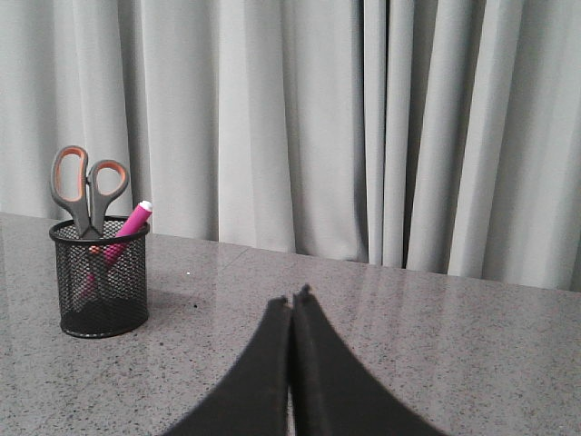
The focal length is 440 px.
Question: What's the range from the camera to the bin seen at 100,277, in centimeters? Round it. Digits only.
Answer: 42

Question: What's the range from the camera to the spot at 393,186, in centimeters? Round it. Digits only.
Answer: 65

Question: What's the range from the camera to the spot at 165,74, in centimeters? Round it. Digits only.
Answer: 68

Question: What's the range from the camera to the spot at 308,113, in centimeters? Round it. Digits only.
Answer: 68

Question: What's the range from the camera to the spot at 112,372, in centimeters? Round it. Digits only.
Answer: 37

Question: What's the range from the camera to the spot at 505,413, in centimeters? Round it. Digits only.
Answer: 35

